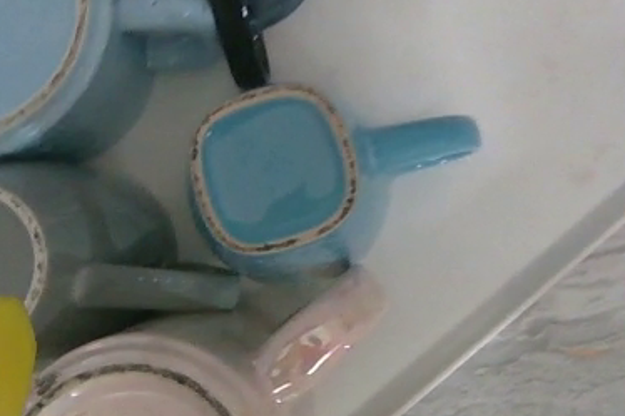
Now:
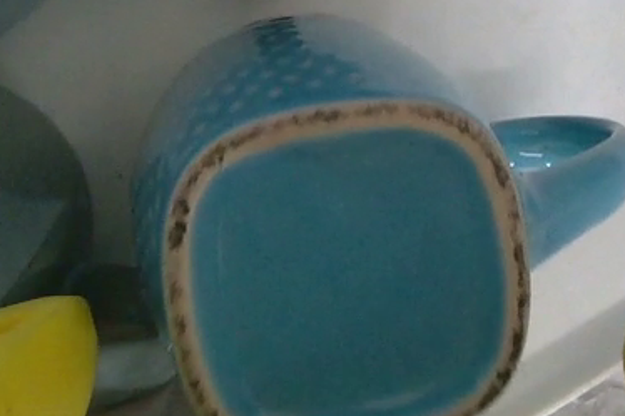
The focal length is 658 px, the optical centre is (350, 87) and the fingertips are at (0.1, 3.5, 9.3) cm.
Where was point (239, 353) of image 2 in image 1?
[227, 203]
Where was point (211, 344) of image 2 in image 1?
[214, 200]
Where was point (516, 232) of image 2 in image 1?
[342, 133]
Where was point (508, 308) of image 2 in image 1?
[346, 167]
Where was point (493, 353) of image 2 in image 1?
[342, 191]
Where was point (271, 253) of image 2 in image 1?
[235, 158]
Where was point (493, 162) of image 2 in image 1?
[327, 104]
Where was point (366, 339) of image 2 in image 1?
[283, 193]
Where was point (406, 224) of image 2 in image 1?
[293, 139]
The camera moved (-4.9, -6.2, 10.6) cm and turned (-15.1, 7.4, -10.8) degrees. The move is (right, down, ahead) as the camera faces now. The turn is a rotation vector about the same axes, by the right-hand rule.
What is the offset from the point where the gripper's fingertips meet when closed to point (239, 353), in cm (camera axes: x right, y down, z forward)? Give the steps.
In image 1: (227, 203)
Lens distortion: small
With the camera's turn undone = (227, 203) rotated by (15.1, -7.4, 10.8) degrees = (134, -4)
Disparity in y = -4 - 353 = -357 px
Pixels from centre = -4 - 87 = -91 px
Depth = (focal length * move down - pixels from centre * move ahead) / disparity = (658 * (-6.2) - (-91) * 10.6) / (-357) = (-4079.6 - (-964.6)) / (-357) = -3115 / (-357) = 8.7 cm
Right of the camera = (x - centre x) * depth / focal length = (239 - 350) * 8.7 / 658 = -1.5 cm
Down from the camera = (y - centre y) * depth / focal length = (353 - 87) * 8.7 / 658 = 3.5 cm
Offset = (right, down, depth) - fingertips = (-1.5, 3.5, 8.7) - (0.1, 3.5, 9.3) = (-1.6, 0.0, -0.6) cm
Is that point where the fingertips would close? yes
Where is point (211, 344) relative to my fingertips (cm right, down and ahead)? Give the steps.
In image 1: (214, 200)
Lens distortion: small
With the camera's turn undone = (214, 200) rotated by (15.1, -7.4, 10.8) degrees = (120, -10)
Disparity in y = -10 - 344 = -354 px
Pixels from centre = -10 - 87 = -97 px
Depth = (focal length * move down - pixels from centre * move ahead) / disparity = (658 * (-6.2) - (-97) * 10.6) / (-354) = (-4079.6 - (-1028.2)) / (-354) = -3051.4 / (-354) = 8.6 cm
Right of the camera = (x - centre x) * depth / focal length = (211 - 350) * 8.6 / 658 = -1.8 cm
Down from the camera = (y - centre y) * depth / focal length = (344 - 87) * 8.6 / 658 = 3.4 cm
Offset = (right, down, depth) - fingertips = (-1.8, 3.4, 8.6) - (0.1, 3.5, 9.3) = (-1.9, -0.1, -0.7) cm
Is that point where the fingertips would close? yes
